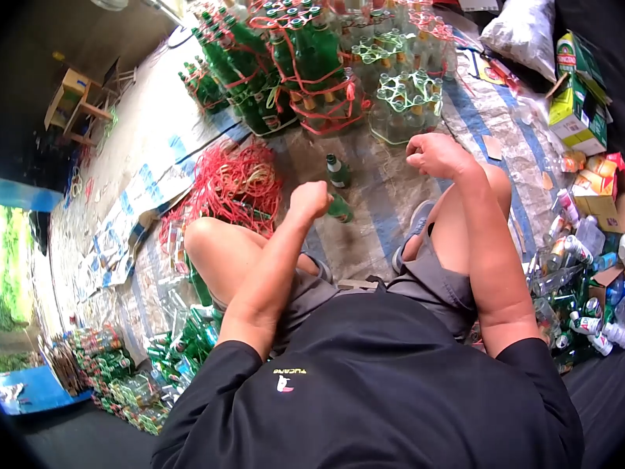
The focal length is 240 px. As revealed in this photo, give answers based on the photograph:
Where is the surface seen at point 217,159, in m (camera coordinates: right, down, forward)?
(-0.414, -0.318, 0.950)

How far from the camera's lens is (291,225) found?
0.46 meters

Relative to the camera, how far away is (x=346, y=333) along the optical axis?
280 millimetres

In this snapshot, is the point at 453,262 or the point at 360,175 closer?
the point at 453,262

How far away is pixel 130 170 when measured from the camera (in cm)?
125.7

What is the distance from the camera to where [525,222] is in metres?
0.67

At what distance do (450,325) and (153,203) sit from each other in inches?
56.13

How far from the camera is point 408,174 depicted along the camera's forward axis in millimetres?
818

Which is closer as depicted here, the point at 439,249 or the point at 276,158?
the point at 439,249

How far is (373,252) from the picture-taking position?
84.7 cm

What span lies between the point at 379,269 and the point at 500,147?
0.72 m

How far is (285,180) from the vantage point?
96.4cm

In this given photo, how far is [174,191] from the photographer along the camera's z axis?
3.552 feet

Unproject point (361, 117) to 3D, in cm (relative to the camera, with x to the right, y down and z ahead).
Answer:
(18.2, -44.2, 82.1)

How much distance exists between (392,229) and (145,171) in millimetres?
1394

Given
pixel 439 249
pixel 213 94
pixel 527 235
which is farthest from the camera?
pixel 213 94

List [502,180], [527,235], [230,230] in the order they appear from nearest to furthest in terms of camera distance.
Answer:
[502,180], [230,230], [527,235]

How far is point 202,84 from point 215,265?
3.041 ft

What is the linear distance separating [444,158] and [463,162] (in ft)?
0.11

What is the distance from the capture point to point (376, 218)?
0.86m

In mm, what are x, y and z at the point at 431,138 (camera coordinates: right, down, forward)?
(198, -159, 343)

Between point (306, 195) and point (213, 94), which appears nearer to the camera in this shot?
point (306, 195)

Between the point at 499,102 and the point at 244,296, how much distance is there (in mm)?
1177
